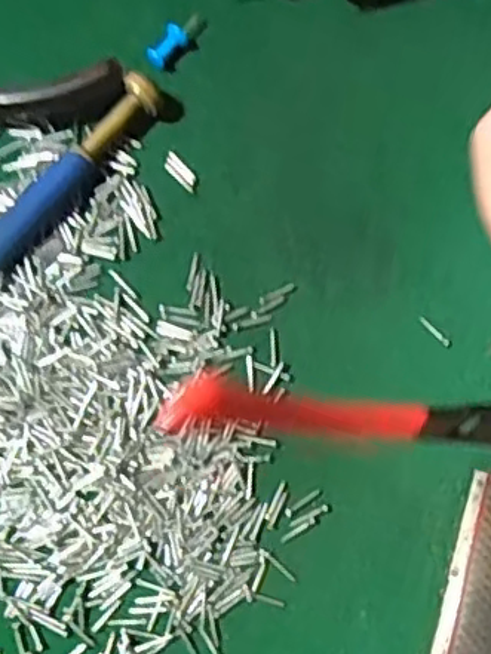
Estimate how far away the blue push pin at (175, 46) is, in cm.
27.6
